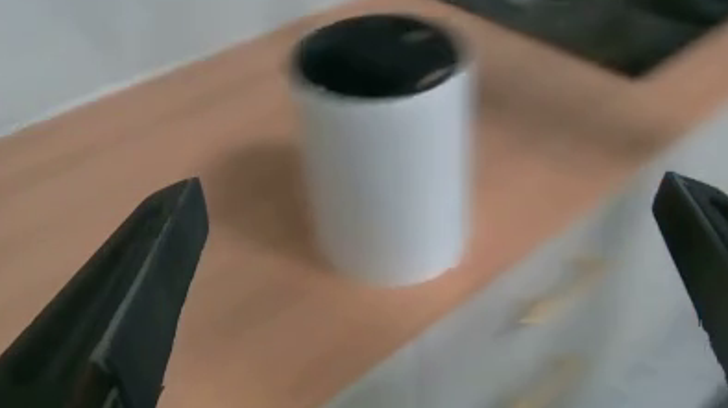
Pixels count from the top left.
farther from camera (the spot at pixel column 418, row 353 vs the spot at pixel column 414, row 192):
The spot at pixel column 418, row 353
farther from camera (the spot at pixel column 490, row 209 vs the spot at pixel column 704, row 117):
The spot at pixel column 704, row 117
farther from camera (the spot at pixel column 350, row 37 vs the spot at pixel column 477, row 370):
The spot at pixel column 477, row 370
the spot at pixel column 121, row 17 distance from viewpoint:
33.7 inches
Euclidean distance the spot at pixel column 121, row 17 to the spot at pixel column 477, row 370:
26.8 inches
